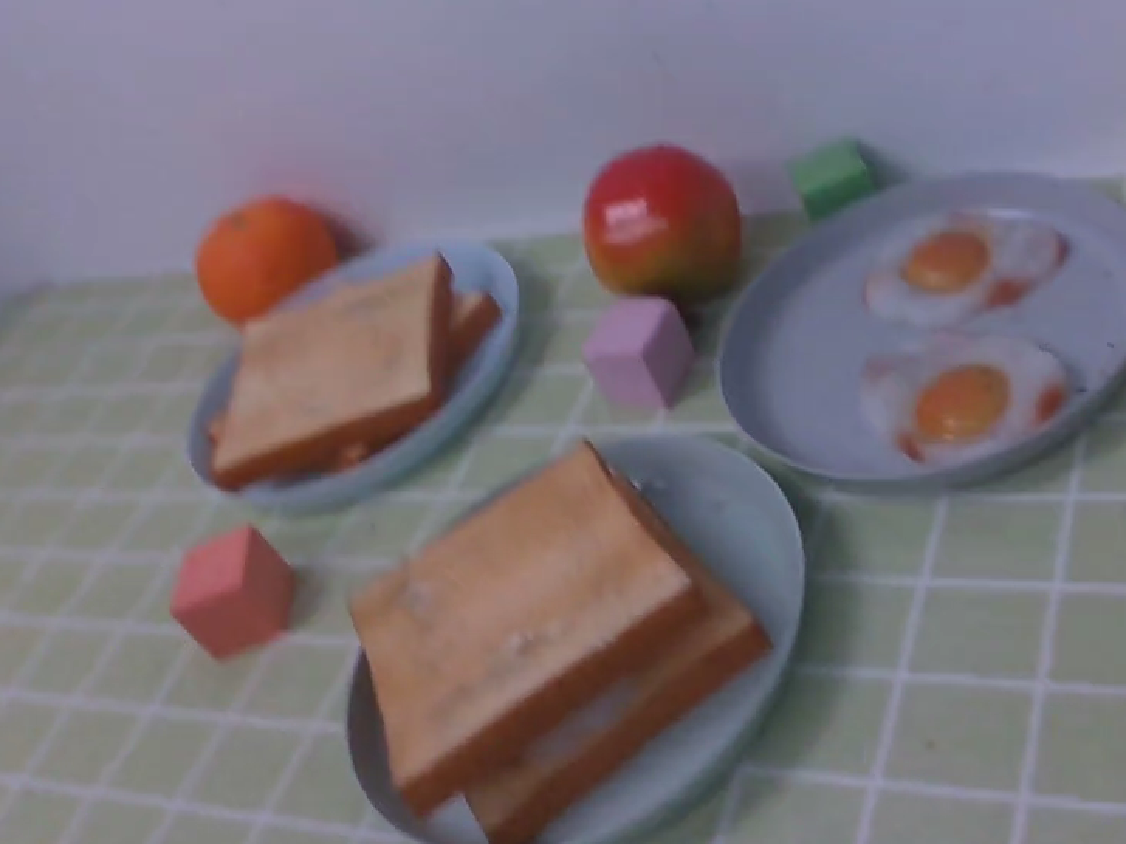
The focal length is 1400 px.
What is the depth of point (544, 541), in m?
0.536
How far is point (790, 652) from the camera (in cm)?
48.4
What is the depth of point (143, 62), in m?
0.817
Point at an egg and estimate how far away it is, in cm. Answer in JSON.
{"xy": [957, 395], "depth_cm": 55.8}
